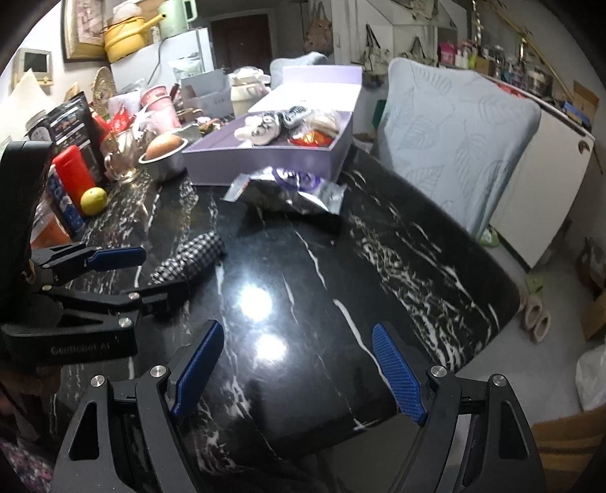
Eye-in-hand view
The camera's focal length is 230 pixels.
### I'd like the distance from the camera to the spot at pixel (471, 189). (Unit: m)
About 0.376 meters.

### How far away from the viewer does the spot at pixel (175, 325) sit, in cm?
17.0 centimeters.

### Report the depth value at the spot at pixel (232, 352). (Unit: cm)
I'd estimate 15.4 centimeters.

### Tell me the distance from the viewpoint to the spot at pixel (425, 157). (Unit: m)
It's 0.463 meters away.

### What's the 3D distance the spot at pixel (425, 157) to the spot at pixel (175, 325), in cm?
Somewhere around 58.5 centimeters.

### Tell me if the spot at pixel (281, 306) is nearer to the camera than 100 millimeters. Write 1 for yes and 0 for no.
0

